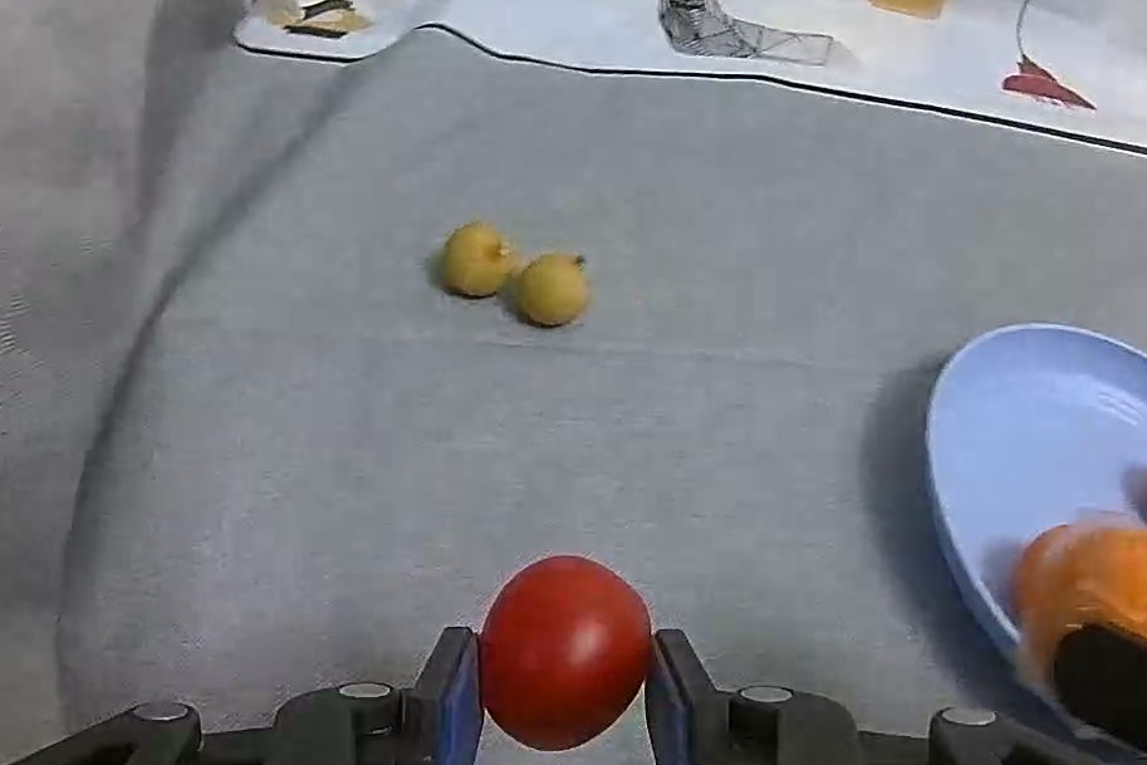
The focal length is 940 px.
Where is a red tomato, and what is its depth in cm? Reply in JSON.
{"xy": [563, 631], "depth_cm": 14.3}
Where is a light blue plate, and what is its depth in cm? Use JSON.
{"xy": [1050, 421], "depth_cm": 35.4}
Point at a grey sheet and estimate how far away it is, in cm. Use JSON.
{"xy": [32, 371], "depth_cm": 20.6}
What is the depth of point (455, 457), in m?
0.30
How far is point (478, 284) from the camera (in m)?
0.34
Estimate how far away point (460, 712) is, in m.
0.12
